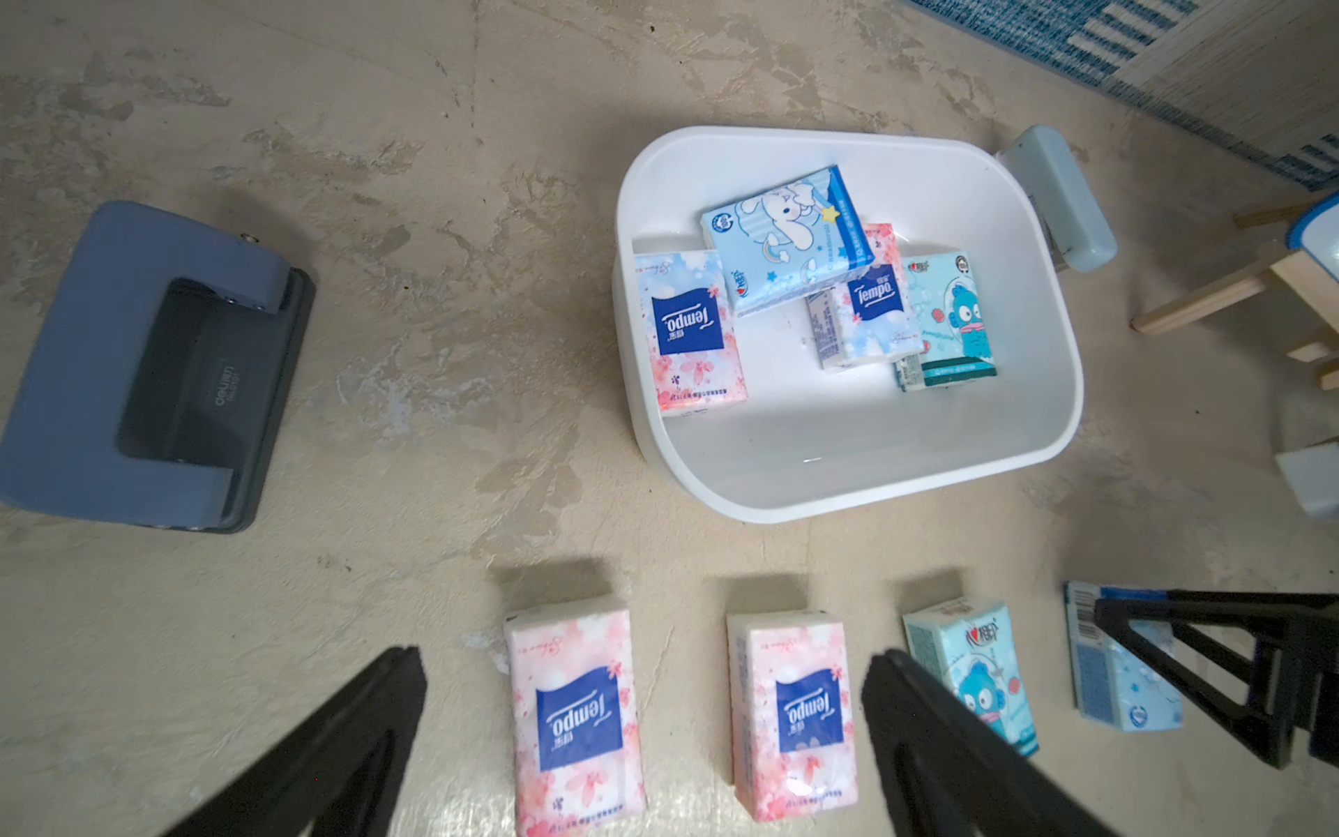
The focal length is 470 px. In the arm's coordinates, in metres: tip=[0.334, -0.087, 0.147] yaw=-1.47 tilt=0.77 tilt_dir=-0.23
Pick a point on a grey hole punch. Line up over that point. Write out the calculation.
Grey hole punch: at (188, 358)
Spot straight below the gripper: (567, 597)
Error right in the image ~ -0.150 m
Error up in the image ~ 0.087 m
Image right, in the arm's axes = (cos(yaw), sin(yaw)) = (cos(-1.47), sin(-1.47)) = (0.101, -0.995)
Image up, in the arm's axes = (-sin(yaw), cos(yaw)) = (0.995, 0.101)
Move = error right * image right + error up * image up = -0.150 * (0.101, -0.995) + 0.087 * (0.995, 0.101) = (0.071, 0.158) m
Goal = tip + move = (0.334, -0.087) + (0.071, 0.158) = (0.405, 0.071) m
Length of the move = sqrt(0.071**2 + 0.158**2) = 0.173 m
Lined up to begin with (within 0.02 m)? 0.173 >= 0.02, so no
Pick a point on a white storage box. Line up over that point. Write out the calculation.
White storage box: at (830, 443)
Spot straight below the gripper: (567, 597)
Error right in the image ~ 0.147 m
Error up in the image ~ 0.072 m
Image right, in the arm's axes = (cos(yaw), sin(yaw)) = (cos(-1.47), sin(-1.47)) = (0.101, -0.995)
Image up, in the arm's axes = (-sin(yaw), cos(yaw)) = (0.995, 0.101)
Move = error right * image right + error up * image up = 0.147 * (0.101, -0.995) + 0.072 * (0.995, 0.101) = (0.086, -0.139) m
Goal = tip + move = (0.334, -0.087) + (0.086, -0.139) = (0.420, -0.226) m
Length of the move = sqrt(0.086**2 + (-0.139)**2) = 0.163 m
Lined up to begin with (within 0.02 m)? 0.163 >= 0.02, so no
